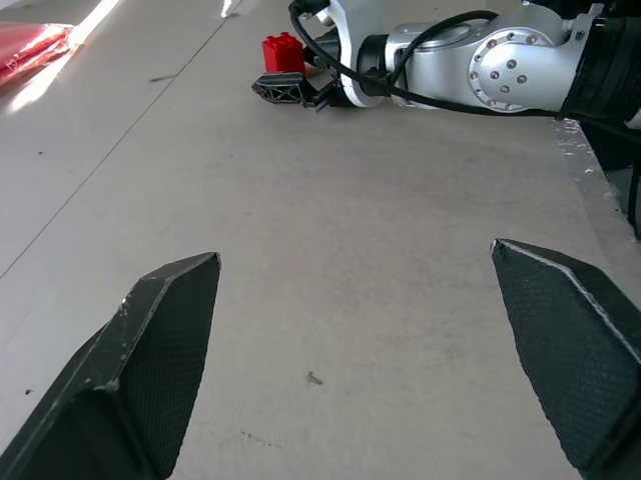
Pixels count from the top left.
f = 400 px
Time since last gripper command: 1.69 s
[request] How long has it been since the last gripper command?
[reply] It has been 1.69 s since the last gripper command.
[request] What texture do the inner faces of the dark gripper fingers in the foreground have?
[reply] They have a fine, mesh-like texture.
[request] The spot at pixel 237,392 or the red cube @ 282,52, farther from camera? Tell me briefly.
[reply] I think the red cube @ 282,52.
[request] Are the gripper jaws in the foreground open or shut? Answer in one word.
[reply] Open
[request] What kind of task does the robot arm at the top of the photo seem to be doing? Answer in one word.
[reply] Grasping
